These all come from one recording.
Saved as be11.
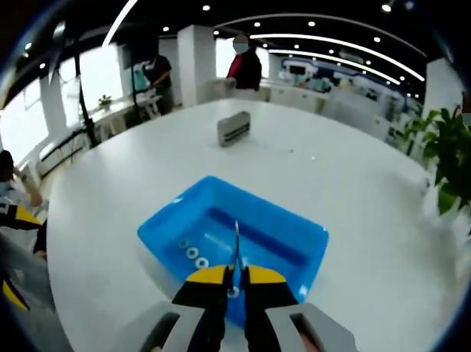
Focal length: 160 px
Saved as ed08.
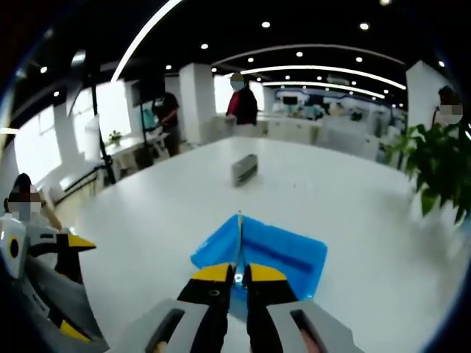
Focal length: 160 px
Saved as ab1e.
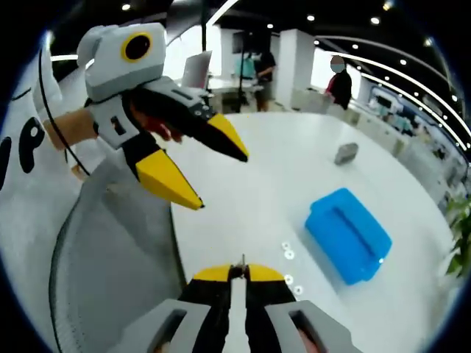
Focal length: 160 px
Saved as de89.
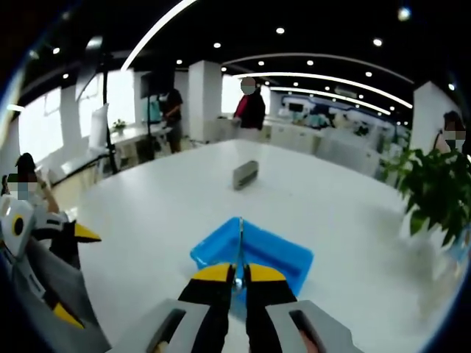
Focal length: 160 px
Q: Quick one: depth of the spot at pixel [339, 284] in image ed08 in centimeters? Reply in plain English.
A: The estimated depth of the spot at pixel [339, 284] in image ed08 from the camera is 17.7 centimeters.
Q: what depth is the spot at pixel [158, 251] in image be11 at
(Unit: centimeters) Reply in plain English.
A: The camera depth at the spot at pixel [158, 251] in image be11 is 12.7 centimeters.
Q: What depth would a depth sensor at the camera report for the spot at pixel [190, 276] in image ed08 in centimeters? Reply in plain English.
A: The spot at pixel [190, 276] in image ed08 has a depth from the camera of 22.2 centimeters.
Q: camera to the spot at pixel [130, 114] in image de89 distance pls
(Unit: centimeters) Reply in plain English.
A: The distance from the camera to the spot at pixel [130, 114] in image de89 is 307.0 centimeters.
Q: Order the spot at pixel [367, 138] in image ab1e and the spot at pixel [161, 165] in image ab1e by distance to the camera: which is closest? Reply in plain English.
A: From the camera's viewpoint, the closer of the spot at pixel [367, 138] in image ab1e and the spot at pixel [161, 165] in image ab1e is the spot at pixel [161, 165] in image ab1e.
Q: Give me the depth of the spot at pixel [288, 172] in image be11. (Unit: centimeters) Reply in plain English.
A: The spot at pixel [288, 172] in image be11 has a depth from the camera of 32.3 centimeters.
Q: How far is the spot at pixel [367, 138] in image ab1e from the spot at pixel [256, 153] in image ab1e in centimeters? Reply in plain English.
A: The distance separating the spot at pixel [367, 138] in image ab1e and the spot at pixel [256, 153] in image ab1e is roughly 86.8 centimeters.
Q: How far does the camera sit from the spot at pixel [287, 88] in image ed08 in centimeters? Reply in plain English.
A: Seen from the camera, the spot at pixel [287, 88] in image ed08 lies at a depth of 469.6 centimeters.
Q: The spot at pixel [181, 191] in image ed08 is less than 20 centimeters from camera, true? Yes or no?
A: No
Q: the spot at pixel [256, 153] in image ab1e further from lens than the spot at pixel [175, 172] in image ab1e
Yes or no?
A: Yes
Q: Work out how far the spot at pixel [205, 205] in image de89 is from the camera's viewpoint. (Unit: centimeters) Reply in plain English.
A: Relative to the camera, the spot at pixel [205, 205] in image de89 sits at a depth of 42.1 centimeters.
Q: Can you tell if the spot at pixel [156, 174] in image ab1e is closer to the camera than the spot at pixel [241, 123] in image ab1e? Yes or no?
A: Yes
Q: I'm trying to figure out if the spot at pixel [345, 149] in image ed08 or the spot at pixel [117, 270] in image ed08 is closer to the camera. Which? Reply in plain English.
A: Of the spot at pixel [345, 149] in image ed08 and the spot at pixel [117, 270] in image ed08, the shallower in depth is the spot at pixel [117, 270] in image ed08.
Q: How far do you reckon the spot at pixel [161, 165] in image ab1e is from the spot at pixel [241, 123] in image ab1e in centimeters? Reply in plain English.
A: The segment joining the spot at pixel [161, 165] in image ab1e and the spot at pixel [241, 123] in image ab1e has a length of 61.9 centimeters.
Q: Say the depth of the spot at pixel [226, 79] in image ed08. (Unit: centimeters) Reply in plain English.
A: In camera coordinates, the spot at pixel [226, 79] in image ed08 has a depth of 426.2 centimeters.
